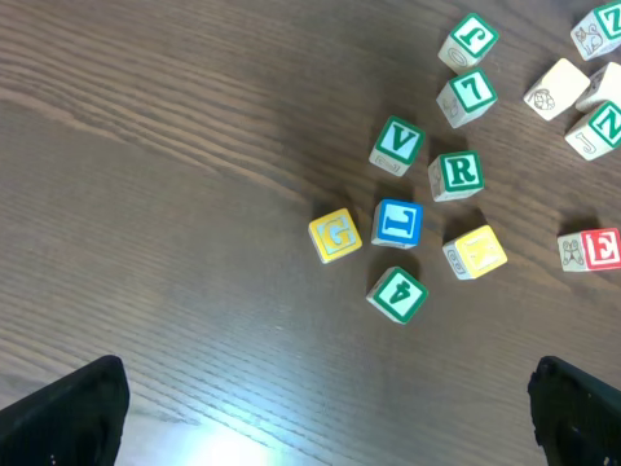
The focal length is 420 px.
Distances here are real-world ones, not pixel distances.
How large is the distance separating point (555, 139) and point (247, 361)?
1.020 ft

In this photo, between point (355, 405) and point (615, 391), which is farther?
point (355, 405)

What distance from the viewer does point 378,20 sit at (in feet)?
1.181

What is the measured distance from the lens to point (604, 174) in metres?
0.343

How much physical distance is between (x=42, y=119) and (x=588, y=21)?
1.493 ft

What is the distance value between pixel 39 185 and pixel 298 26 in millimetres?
247

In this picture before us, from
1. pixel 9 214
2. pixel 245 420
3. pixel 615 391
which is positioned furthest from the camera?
pixel 9 214

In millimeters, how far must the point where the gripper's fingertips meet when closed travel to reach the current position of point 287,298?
232

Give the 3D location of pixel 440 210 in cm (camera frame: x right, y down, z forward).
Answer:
(10.5, -1.8, 33.7)

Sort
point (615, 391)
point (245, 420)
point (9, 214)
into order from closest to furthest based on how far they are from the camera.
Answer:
point (615, 391) → point (245, 420) → point (9, 214)

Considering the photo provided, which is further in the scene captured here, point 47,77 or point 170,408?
point 47,77

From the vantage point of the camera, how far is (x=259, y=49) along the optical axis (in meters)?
0.355

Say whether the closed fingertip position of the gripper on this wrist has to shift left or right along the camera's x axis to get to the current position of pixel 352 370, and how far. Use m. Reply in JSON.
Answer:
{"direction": "right", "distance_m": 0.030}

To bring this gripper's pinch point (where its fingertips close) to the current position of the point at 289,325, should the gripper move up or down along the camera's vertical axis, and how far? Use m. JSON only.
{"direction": "down", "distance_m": 0.037}

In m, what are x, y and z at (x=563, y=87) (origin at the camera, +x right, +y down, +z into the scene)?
(0.198, -0.114, 0.320)

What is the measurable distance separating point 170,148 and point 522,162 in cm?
28.9

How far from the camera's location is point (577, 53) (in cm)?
35.8

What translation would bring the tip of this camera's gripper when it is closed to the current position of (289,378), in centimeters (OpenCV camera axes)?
(-1.8, 7.6, 22.2)

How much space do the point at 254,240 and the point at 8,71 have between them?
24.6 centimetres

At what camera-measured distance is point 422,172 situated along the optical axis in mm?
341

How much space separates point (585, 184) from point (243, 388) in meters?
0.322

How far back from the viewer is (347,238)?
0.302 m

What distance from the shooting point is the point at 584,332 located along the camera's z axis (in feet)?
1.064

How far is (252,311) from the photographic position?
12.75 inches

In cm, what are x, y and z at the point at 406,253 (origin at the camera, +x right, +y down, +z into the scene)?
(7.7, 1.6, 33.1)

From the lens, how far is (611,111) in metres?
0.316
